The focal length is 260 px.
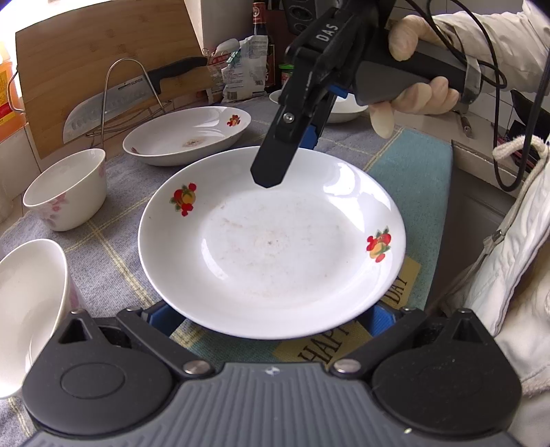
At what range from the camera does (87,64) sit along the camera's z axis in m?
0.27

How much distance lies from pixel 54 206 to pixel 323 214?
241mm

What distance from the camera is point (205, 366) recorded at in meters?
0.06

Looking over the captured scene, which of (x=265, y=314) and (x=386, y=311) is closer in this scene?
(x=386, y=311)

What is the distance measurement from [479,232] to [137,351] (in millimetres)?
712

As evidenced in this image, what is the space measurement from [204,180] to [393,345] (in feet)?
0.59

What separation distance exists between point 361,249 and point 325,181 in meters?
0.07

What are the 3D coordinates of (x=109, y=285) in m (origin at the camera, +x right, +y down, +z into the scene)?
(-0.126, 0.042, 0.166)

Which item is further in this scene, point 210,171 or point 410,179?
point 410,179

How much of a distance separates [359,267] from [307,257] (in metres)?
0.04

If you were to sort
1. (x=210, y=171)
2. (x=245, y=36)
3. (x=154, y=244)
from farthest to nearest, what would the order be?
(x=245, y=36)
(x=210, y=171)
(x=154, y=244)

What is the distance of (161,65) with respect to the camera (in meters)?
0.36

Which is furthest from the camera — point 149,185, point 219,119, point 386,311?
point 219,119

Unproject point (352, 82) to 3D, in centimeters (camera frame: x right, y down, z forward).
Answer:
(5.7, -10.6, 15.5)

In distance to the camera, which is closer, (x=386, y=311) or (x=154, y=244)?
(x=386, y=311)

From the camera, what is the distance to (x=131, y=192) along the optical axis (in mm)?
258

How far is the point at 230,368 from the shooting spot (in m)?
0.06

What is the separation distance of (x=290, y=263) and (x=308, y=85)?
0.356ft

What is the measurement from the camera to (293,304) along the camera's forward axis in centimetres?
14.2

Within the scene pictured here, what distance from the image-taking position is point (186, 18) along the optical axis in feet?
1.22

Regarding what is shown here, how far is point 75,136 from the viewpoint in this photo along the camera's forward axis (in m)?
0.28

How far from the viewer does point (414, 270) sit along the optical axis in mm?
176

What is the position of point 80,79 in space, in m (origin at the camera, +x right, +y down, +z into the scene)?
(-0.302, -0.236, 0.264)
